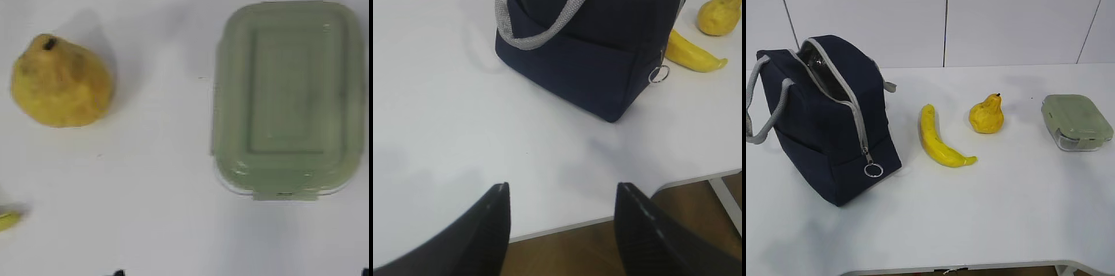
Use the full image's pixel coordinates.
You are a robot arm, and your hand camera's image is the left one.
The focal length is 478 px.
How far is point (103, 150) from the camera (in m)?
0.399
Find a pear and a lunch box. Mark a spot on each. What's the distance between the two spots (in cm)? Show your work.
Pear: at (62, 82), depth ~ 34.5 cm
Lunch box: at (286, 98), depth ~ 33.5 cm
Gap in the image plane ~ 16.0 cm
Depth gap = 34.5 - 33.5 = 1.0 cm
Distance = sqrt(gap in the image plane**2 + depth gap**2) = sqrt(16.0**2 + 1.0**2) = 16.0 cm
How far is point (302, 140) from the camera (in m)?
0.327
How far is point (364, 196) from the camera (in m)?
0.376
